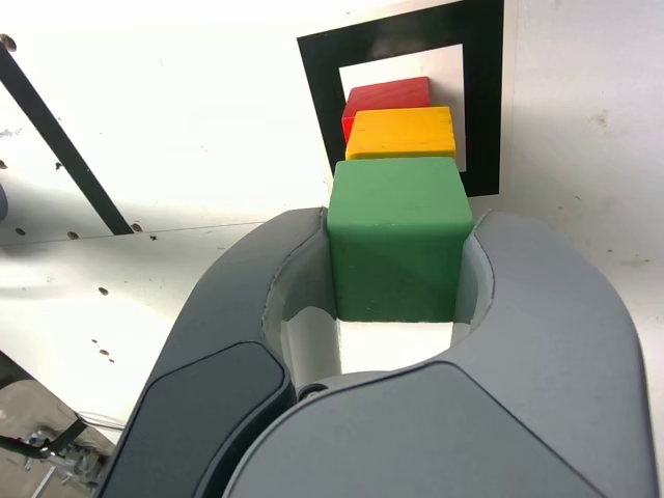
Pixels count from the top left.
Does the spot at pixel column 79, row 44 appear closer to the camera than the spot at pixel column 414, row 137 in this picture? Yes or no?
no
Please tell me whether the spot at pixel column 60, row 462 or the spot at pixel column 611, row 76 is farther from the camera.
spot at pixel column 60, row 462
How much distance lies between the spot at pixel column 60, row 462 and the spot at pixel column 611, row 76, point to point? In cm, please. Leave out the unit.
361.1
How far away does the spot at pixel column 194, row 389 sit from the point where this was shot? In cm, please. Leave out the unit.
6.8
